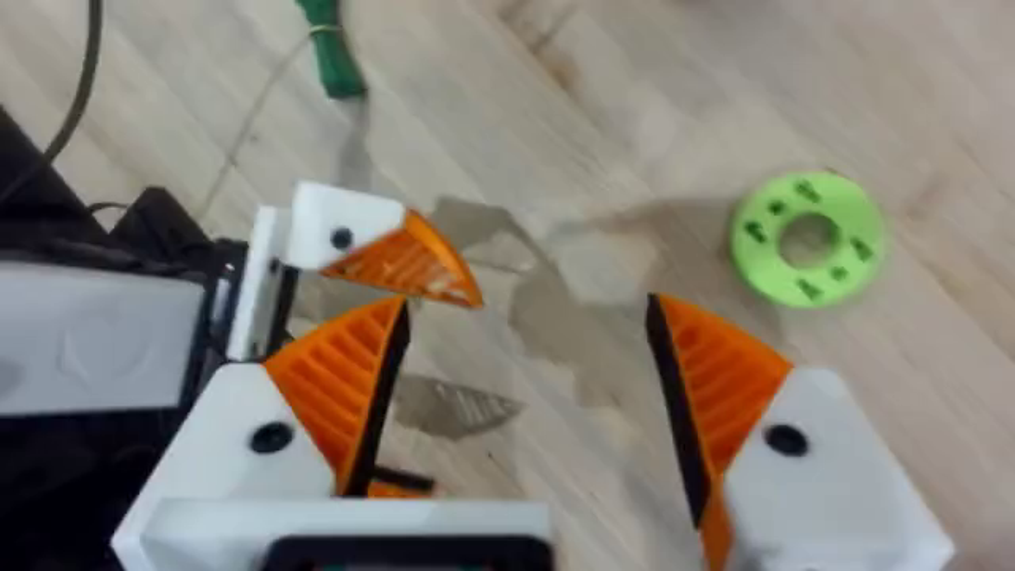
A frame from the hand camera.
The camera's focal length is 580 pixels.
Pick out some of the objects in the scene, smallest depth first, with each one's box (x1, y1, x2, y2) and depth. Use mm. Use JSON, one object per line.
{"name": "green ring", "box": [730, 171, 887, 308], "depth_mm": 363}
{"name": "green string bundle", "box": [297, 0, 366, 100], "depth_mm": 419}

